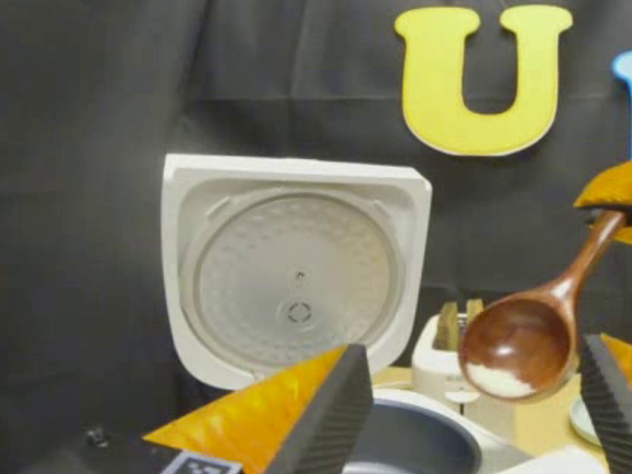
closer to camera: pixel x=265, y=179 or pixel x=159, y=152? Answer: pixel x=265, y=179
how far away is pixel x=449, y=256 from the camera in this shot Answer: about 0.901m
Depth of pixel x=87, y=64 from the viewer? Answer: about 0.844m
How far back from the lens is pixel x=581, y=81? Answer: about 0.751m
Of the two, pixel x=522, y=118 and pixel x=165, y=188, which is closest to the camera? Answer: pixel x=165, y=188
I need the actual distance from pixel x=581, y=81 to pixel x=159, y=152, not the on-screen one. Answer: about 0.905m
